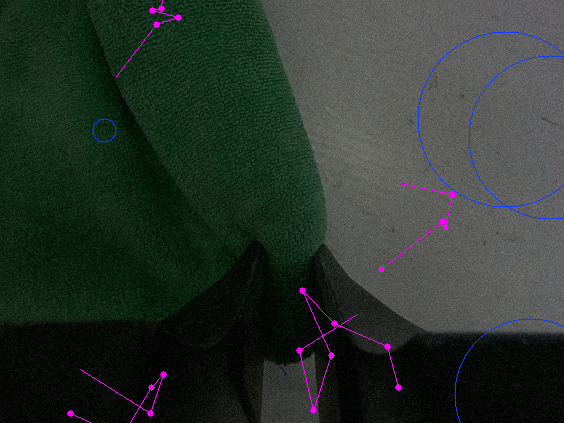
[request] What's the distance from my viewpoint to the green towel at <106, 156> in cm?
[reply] about 15.0 centimeters
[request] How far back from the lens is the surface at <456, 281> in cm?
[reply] about 18.9 centimeters
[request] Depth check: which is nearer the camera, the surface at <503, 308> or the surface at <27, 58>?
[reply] the surface at <27, 58>
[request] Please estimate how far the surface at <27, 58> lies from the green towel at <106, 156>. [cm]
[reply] about 4.2 centimeters
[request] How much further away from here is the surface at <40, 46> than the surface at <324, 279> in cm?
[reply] about 3.4 centimeters
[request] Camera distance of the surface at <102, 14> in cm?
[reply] about 13.1 centimeters
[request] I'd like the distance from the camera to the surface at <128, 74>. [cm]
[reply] about 13.7 centimeters
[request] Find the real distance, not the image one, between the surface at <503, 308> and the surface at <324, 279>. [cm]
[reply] about 13.1 centimeters
